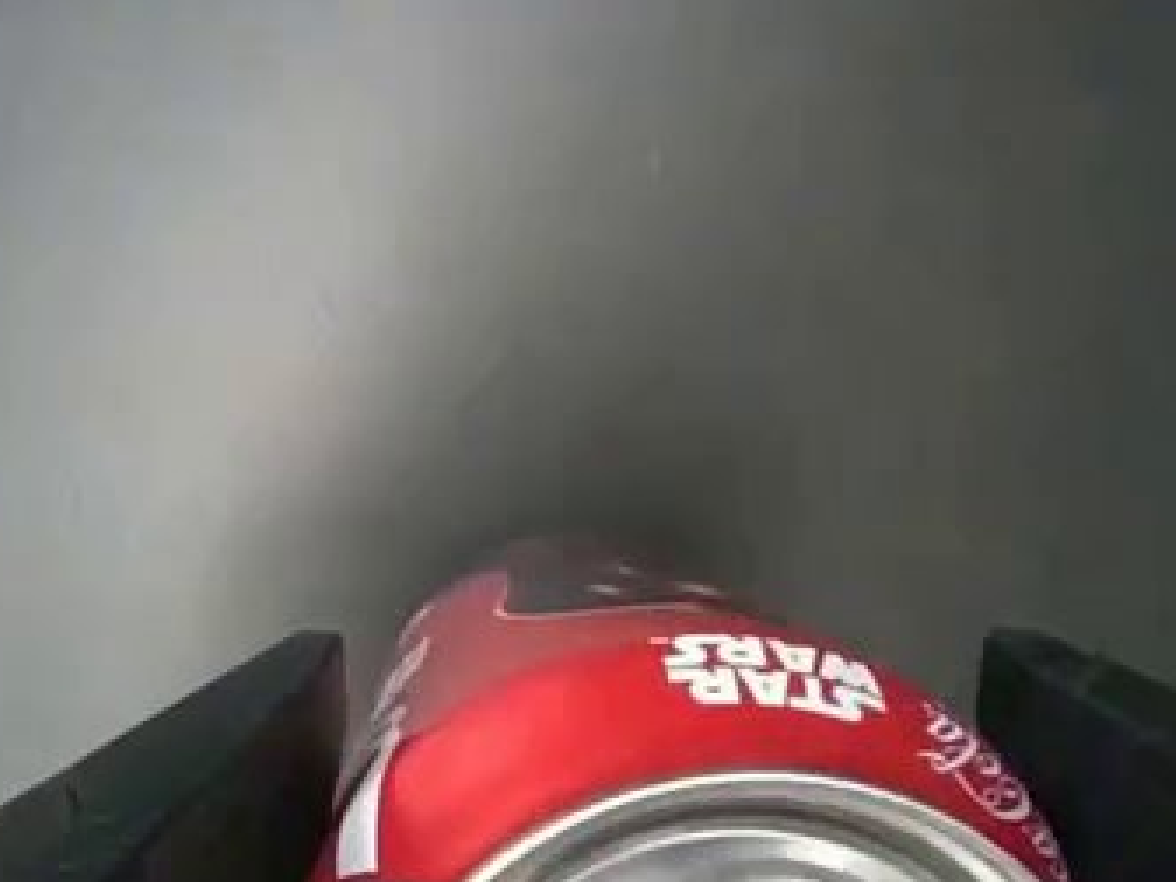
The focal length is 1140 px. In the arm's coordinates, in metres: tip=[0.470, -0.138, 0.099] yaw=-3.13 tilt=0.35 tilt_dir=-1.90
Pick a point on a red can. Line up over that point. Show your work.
Red can: at (670, 873)
Going straight down, the gripper lands at: (677, 691)
Offset right in the image: about -0.009 m
Offset up in the image: about -0.004 m
Image right, in the arm's axes = (cos(yaw), sin(yaw)) = (cos(-3.13), sin(-3.13)) = (-1.000, -0.012)
Image up, in the arm's axes = (-sin(yaw), cos(yaw)) = (0.012, -1.000)
Move = offset right * image right + offset up * image up = -0.009 * (-1.000, -0.012) + (-0.004) * (0.012, -1.000) = (0.009, 0.004) m
Target = tip + move = (0.470, -0.138) + (0.009, 0.004) = (0.479, -0.134) m
Distance to move = sqrt(0.009^2 + 0.004^2) = 0.010 m
Lined up before the move (within 0.02 m)? 0.010 < 0.02, so yes
